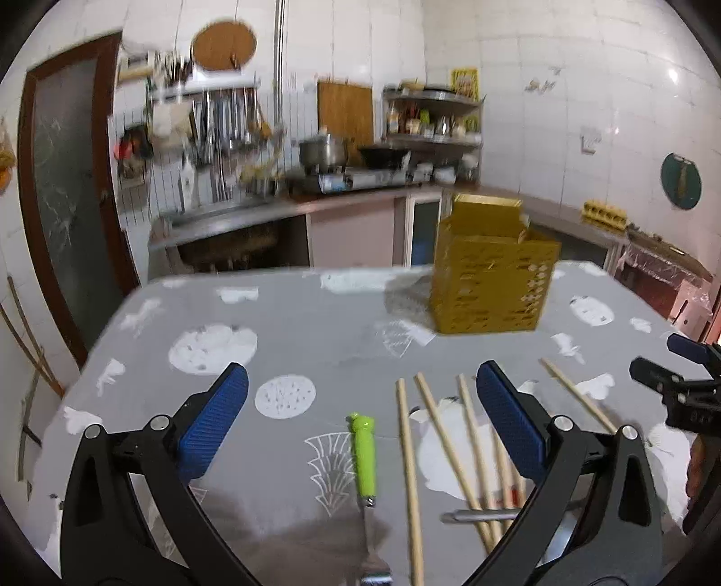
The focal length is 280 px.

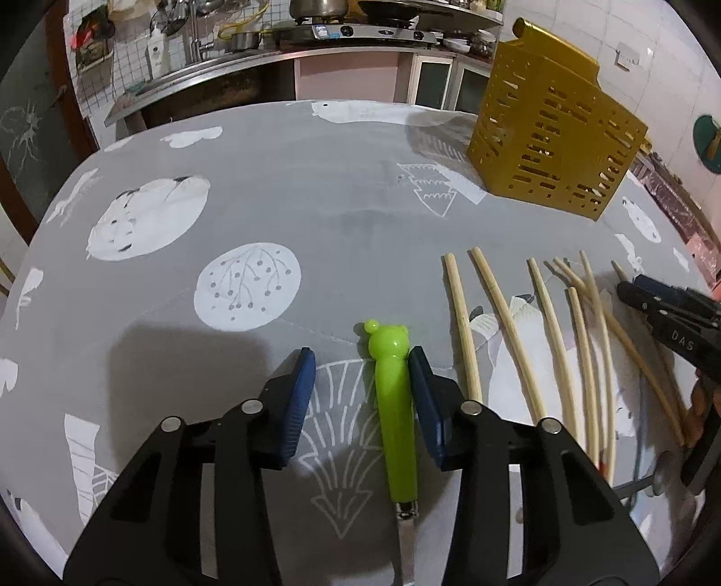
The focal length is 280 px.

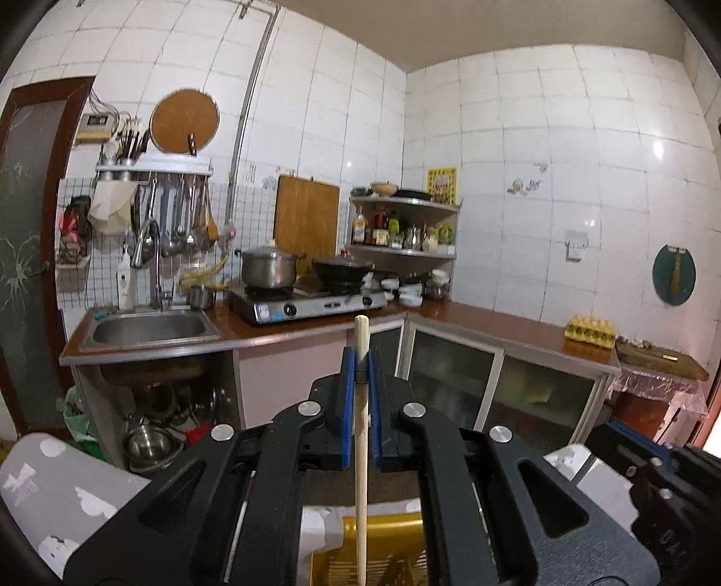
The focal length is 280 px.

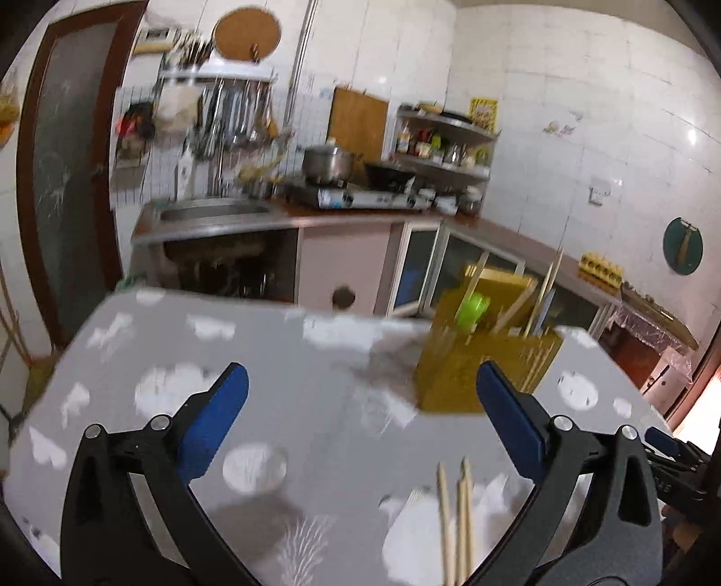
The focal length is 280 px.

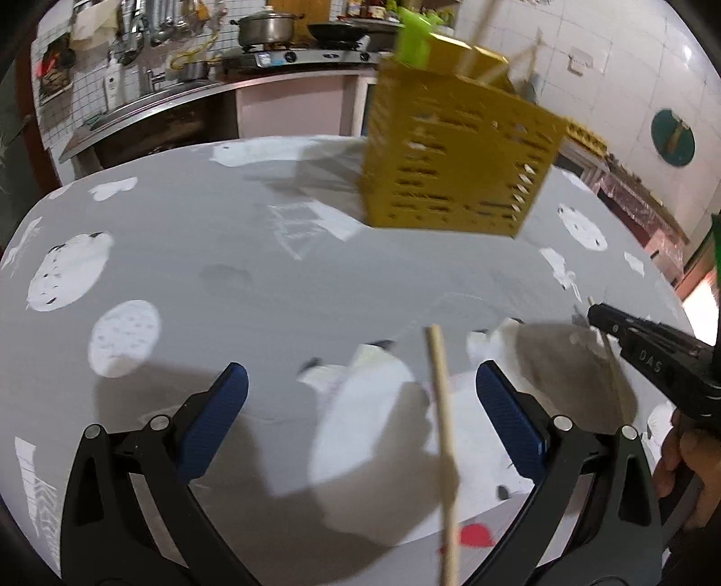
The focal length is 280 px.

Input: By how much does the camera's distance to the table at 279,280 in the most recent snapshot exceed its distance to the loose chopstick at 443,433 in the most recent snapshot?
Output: 48 mm
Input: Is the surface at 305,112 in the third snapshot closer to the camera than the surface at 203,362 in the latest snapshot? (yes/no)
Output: no
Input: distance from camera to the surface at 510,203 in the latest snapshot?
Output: 215 mm
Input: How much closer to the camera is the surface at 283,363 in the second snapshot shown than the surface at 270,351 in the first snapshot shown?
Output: 190 mm
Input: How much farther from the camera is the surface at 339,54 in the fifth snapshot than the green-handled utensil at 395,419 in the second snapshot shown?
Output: 805 mm
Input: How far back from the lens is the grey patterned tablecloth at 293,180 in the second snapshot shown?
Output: 192 mm
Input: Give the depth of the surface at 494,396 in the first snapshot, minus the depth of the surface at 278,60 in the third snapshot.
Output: -1135 mm
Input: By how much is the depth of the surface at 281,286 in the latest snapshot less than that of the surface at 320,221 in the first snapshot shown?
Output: 981 mm
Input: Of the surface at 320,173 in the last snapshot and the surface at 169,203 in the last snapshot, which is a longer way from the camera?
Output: the surface at 320,173 in the last snapshot
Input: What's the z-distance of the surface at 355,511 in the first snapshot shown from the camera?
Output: 153 mm
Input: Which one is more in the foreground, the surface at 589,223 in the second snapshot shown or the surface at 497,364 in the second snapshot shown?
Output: the surface at 497,364 in the second snapshot shown
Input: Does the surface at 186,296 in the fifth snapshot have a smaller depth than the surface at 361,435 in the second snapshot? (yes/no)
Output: no
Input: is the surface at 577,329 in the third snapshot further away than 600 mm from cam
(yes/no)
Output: yes
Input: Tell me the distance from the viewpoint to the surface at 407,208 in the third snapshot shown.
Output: 1786 mm
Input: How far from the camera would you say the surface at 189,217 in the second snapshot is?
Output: 166 mm
